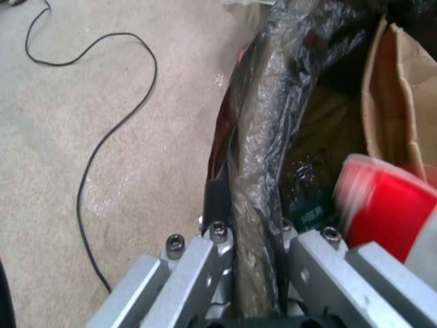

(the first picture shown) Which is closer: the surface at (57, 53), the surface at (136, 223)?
the surface at (136, 223)

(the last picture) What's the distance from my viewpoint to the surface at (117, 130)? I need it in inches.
25.5 inches

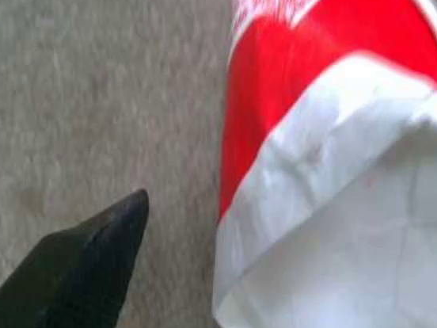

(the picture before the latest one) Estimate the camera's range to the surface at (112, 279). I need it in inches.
17.9 inches

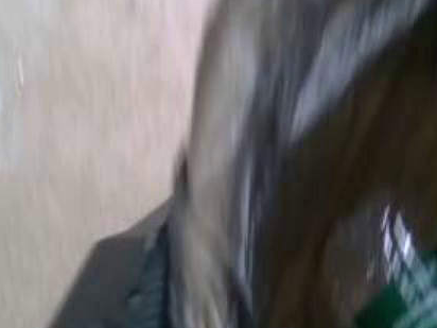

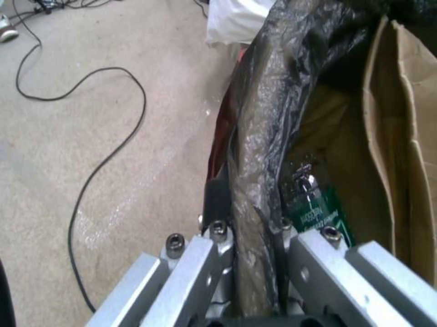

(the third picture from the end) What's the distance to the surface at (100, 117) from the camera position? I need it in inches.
6.1 inches

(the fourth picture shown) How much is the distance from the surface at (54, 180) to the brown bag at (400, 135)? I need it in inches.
31.0 inches

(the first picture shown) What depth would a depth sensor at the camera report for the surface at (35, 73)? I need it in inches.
31.9 inches

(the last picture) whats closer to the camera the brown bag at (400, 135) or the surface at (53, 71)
the brown bag at (400, 135)

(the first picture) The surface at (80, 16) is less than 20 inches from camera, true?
no

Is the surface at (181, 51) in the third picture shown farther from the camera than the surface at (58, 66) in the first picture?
no

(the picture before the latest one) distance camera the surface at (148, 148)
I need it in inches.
16.4 inches

